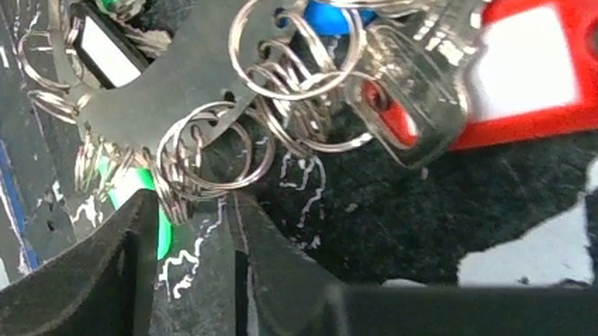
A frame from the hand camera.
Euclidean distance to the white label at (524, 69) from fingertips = 8.4 cm
